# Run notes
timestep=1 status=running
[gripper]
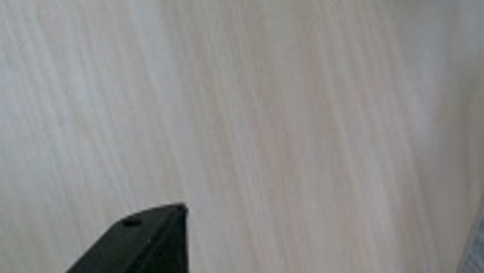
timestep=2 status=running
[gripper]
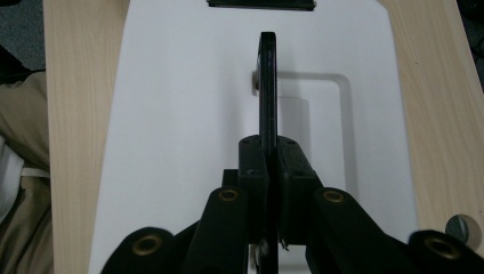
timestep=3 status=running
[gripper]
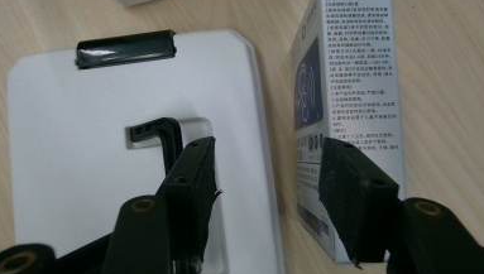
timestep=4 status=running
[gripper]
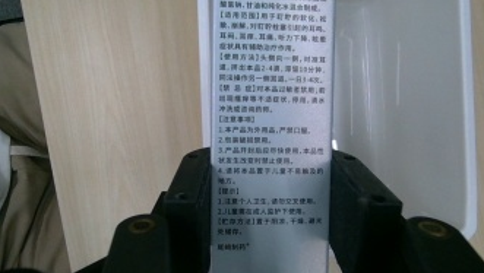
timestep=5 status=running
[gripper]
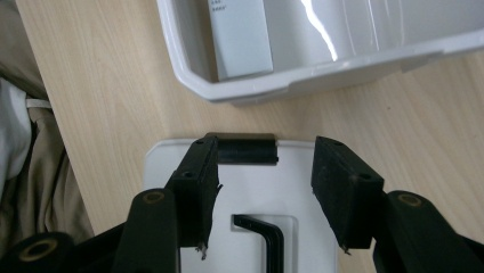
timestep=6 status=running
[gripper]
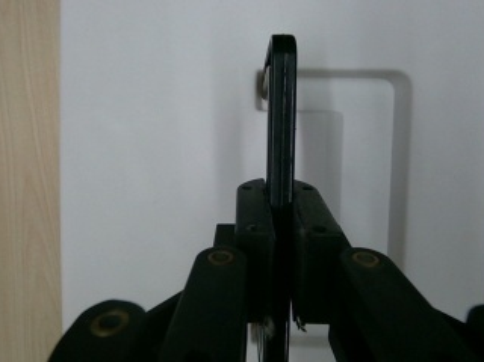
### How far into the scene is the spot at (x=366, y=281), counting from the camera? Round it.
6 cm

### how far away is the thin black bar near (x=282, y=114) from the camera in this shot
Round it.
9 cm

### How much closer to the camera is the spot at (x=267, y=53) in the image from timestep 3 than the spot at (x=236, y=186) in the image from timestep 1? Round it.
8 cm

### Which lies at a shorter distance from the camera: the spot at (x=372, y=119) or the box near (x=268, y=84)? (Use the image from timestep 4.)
The box near (x=268, y=84)

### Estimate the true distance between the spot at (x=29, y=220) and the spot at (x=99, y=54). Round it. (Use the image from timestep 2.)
27 cm

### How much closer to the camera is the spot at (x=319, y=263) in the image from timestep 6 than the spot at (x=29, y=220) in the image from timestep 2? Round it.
29 cm

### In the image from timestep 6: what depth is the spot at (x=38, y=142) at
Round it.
28 cm

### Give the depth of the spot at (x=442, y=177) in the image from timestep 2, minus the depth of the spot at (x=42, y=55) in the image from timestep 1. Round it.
5 cm

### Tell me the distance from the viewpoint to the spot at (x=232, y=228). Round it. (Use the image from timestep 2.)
6 cm

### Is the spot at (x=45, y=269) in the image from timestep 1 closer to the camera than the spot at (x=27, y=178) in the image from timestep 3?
No

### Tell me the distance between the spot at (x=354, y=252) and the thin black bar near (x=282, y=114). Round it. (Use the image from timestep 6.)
4 cm

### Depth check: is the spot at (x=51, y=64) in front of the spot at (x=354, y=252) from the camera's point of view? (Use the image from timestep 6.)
No

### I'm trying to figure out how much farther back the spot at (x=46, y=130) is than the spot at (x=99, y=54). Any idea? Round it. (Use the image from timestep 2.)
6 cm

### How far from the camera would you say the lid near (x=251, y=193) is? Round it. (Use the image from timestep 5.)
22 cm

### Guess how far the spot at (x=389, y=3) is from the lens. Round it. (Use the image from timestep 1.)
28 cm

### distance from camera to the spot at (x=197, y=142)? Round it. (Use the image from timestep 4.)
33 cm

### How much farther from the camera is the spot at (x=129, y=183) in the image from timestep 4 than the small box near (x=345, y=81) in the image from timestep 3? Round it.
20 cm

